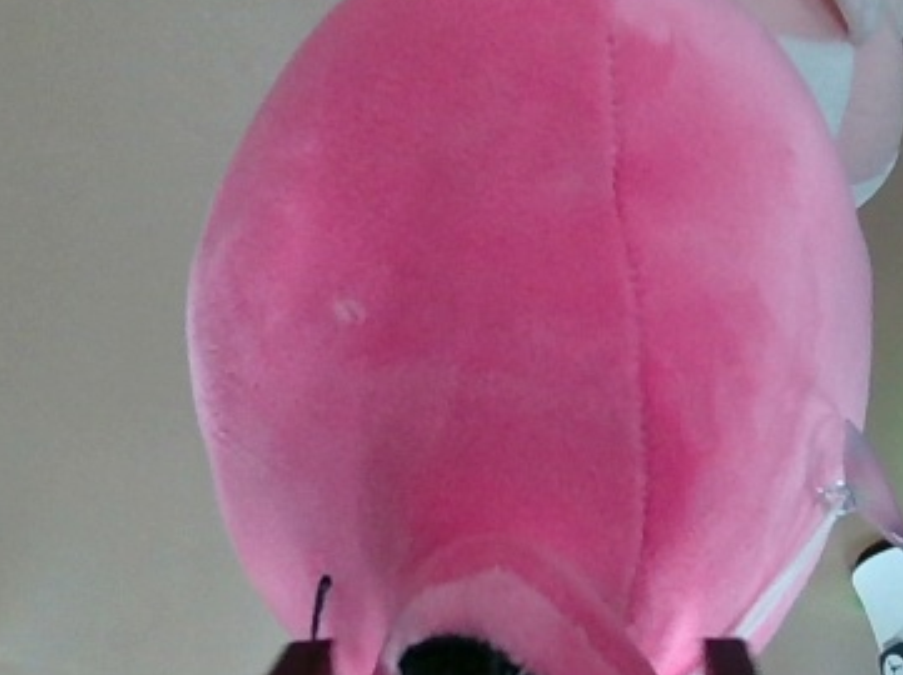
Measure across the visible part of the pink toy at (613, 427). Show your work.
Physical span ≈ 12.0 cm
Edges: (203, 427), (856, 427)
Span in the image = 856 - 203 = 653 px
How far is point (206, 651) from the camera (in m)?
1.143
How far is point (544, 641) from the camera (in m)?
0.124
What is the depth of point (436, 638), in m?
0.127
